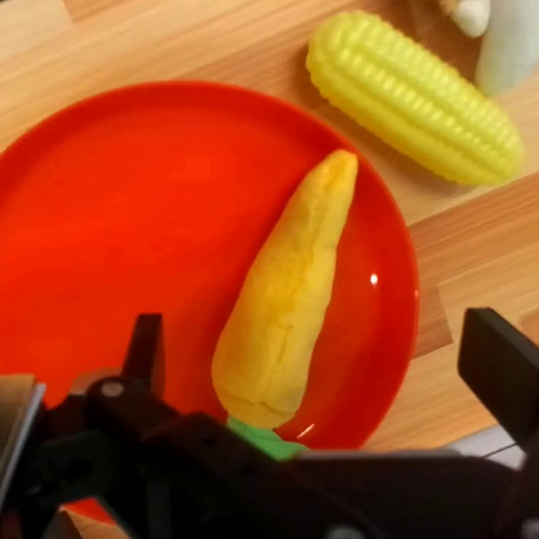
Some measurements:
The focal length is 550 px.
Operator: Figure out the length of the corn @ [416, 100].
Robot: Roughly 92 millimeters.
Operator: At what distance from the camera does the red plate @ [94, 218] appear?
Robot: Looks like 220 millimeters.
